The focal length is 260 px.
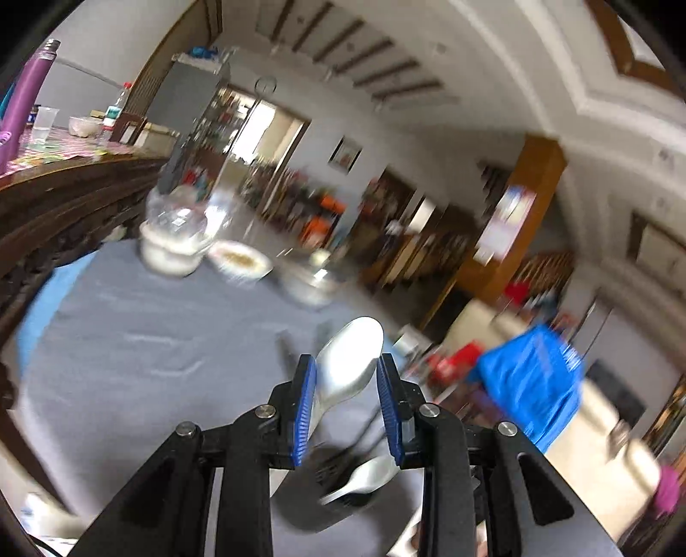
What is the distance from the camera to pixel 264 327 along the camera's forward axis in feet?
1.797

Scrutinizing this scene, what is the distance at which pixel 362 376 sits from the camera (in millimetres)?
126

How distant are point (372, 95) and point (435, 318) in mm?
3673

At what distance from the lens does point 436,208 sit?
233.24 inches

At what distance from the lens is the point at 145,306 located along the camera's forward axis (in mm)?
376

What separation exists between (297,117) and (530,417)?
5162 mm

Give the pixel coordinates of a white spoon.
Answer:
(356,342)

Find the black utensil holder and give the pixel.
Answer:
(339,483)

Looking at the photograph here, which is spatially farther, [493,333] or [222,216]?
[222,216]

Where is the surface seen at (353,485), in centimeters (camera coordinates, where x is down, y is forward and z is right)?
(18.3, 20.4, 1.1)

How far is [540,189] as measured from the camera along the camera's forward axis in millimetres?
1773

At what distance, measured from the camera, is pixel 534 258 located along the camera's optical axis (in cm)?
292.1

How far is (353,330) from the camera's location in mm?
133

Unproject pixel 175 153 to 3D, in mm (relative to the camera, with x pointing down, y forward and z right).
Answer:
(-1508, 2099, -1796)

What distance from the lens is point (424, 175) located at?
5357mm

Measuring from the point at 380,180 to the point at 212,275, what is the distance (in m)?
5.200

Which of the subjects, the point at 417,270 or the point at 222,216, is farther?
the point at 417,270

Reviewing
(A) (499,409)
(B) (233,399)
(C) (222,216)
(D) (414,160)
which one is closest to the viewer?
(B) (233,399)

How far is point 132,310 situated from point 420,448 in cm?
47.4
